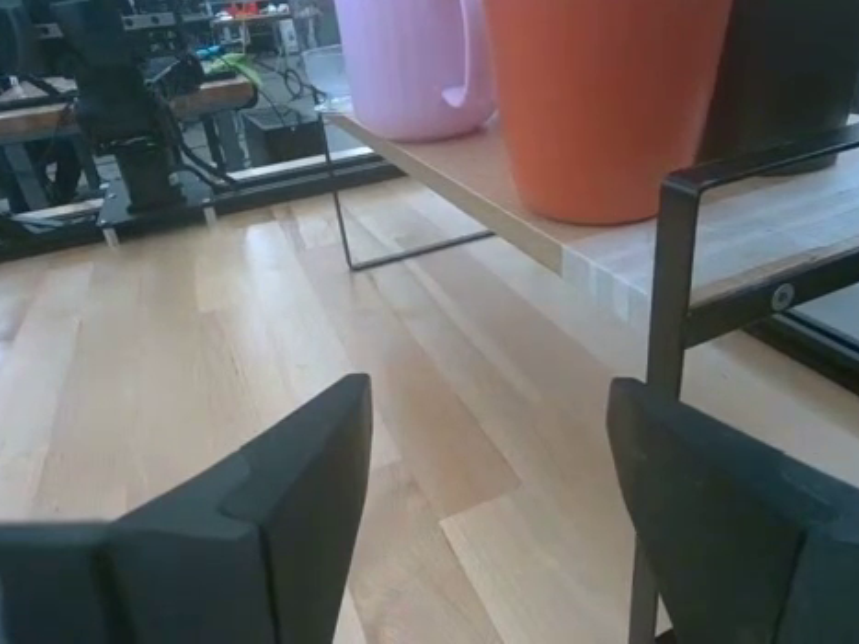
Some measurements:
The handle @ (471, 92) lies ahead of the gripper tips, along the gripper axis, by 19.3 centimetres.
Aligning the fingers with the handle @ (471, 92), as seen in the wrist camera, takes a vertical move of 5.4 centimetres up.
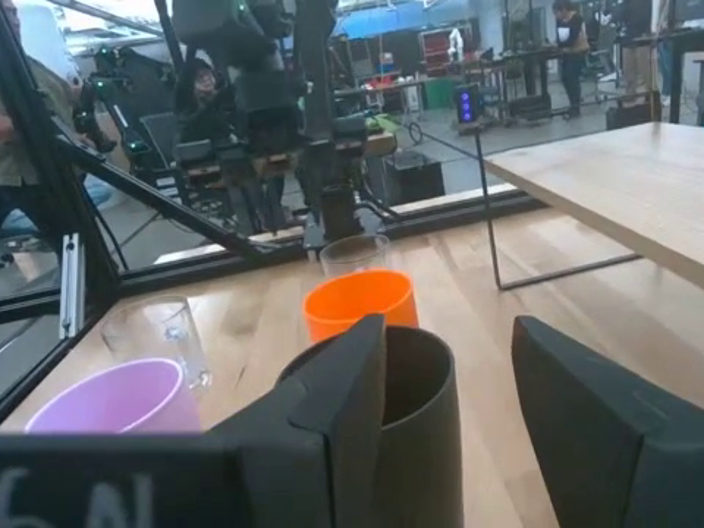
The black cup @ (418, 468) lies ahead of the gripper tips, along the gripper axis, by 4.2 centimetres.
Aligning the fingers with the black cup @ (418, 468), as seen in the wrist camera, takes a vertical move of 7.8 centimetres down.
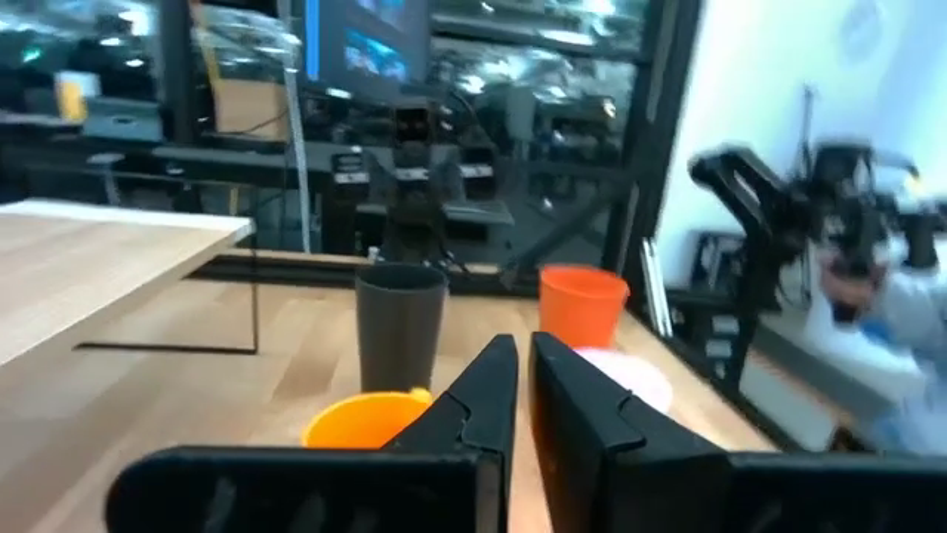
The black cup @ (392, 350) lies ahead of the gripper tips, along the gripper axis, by 25.2 centimetres.
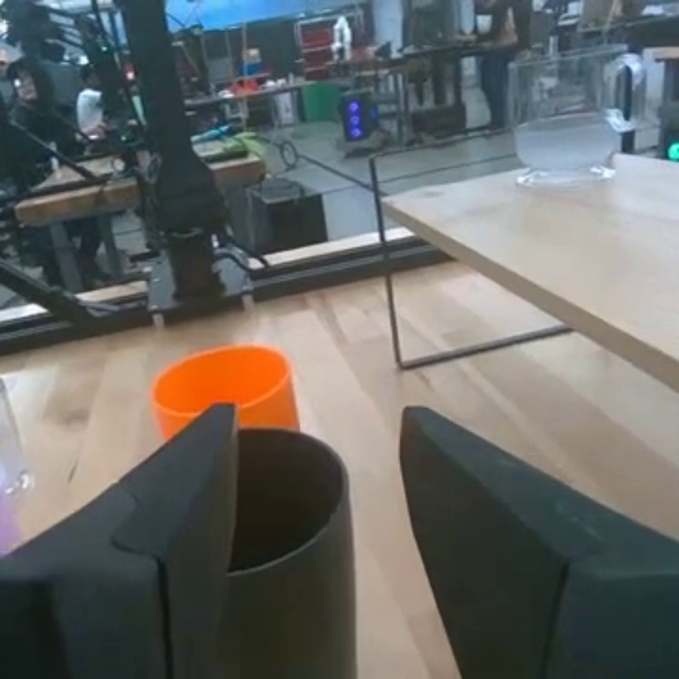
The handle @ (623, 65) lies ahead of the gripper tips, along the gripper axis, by 32.4 centimetres.
